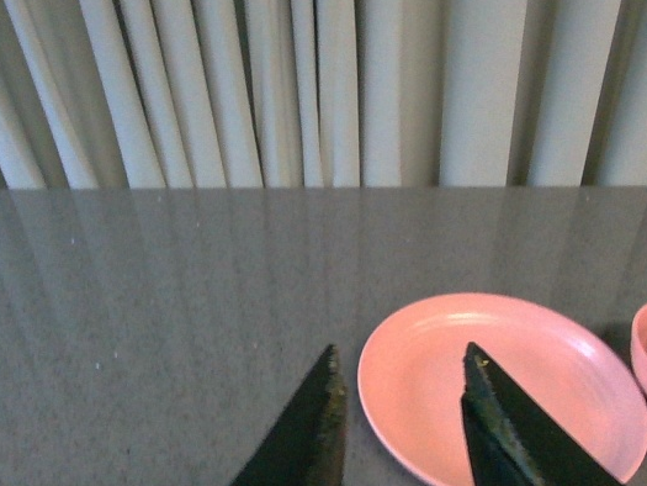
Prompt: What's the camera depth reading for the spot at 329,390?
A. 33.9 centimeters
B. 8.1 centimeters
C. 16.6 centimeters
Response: B

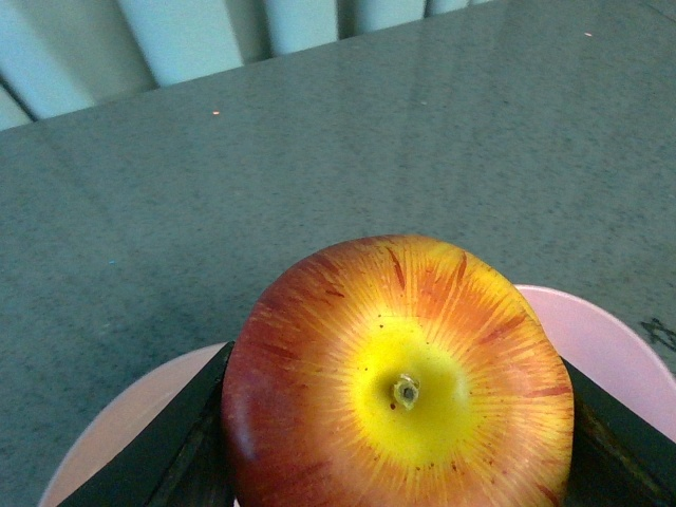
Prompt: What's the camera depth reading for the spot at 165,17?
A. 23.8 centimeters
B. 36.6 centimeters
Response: B

